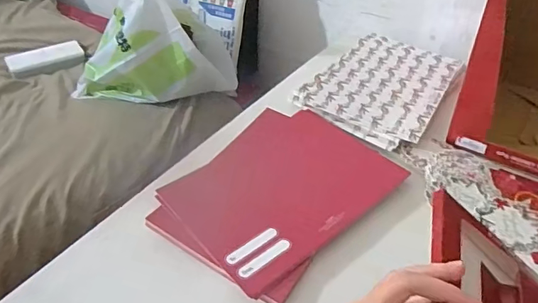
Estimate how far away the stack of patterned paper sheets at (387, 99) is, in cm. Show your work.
Endpoints: (304, 83), (418, 141)
Physical span ≈ 20.7 cm
Apparent span = √((418 - 304)² + (141 - 83)²) = 128 px
Focal length ≈ 440 px
Distance = focal length · physical span / apparent span = 440 · 20.7 / 128 = 71.2 cm
